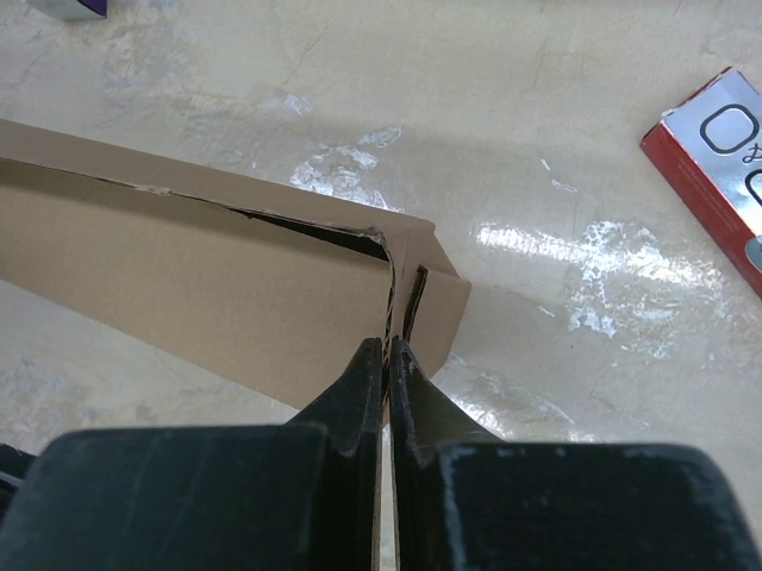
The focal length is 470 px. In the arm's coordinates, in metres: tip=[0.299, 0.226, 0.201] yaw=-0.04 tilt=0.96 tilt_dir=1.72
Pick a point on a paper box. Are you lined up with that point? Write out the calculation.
Paper box: at (705, 143)
Where the gripper would land if it went straight down: (460, 332)
Error right in the picture ≈ 0.142 m
Error up in the picture ≈ 0.106 m
Picture right, in the arm's axes = (cos(yaw), sin(yaw)) = (cos(-0.04), sin(-0.04)) = (0.999, -0.040)
Picture up, in the arm's axes = (-sin(yaw), cos(yaw)) = (0.040, 0.999)
Move = error right × picture right + error up × picture up = 0.142 × (0.999, -0.040) + 0.106 × (0.040, 0.999) = (0.146, 0.100) m
New position = tip + move = (0.299, 0.226) + (0.146, 0.100) = (0.445, 0.326) m
Length of the move = √(0.146² + 0.100²) = 0.177 m
Lined up (within 0.02 m)? 0.177 ≥ 0.02, so no
